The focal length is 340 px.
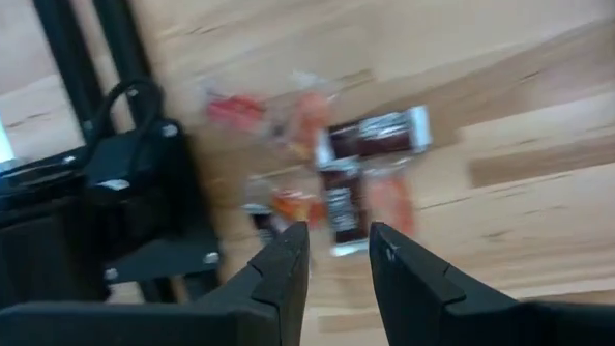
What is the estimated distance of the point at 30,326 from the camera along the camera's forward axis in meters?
0.03

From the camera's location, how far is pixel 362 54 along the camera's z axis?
24.3 centimetres

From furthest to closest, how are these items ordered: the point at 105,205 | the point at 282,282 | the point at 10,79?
the point at 10,79
the point at 105,205
the point at 282,282

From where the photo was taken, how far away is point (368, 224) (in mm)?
265

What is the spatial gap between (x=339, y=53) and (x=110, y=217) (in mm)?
191

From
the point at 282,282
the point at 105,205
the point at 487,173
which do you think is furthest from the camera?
the point at 487,173

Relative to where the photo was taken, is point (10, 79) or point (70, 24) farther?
point (10, 79)

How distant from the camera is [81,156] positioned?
27.6cm

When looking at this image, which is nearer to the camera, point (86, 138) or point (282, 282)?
point (282, 282)

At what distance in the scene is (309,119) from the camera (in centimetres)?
26.2

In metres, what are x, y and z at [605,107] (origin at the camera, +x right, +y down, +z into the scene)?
(0.189, -0.042, 0.209)

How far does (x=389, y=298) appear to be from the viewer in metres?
0.08

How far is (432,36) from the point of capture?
229 millimetres

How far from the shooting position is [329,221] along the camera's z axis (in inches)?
10.67

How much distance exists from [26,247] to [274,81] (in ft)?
0.61

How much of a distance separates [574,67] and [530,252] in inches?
5.04

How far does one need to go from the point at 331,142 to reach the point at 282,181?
0.05 metres

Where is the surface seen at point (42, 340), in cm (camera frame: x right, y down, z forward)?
(-2.8, 1.7, 3.5)

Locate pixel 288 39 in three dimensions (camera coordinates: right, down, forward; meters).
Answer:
(-0.015, -0.101, 0.256)

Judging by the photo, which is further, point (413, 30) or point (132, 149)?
point (132, 149)

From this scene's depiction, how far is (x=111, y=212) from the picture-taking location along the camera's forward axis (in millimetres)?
213

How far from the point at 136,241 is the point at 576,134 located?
29.8cm

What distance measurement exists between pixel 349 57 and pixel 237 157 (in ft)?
0.39
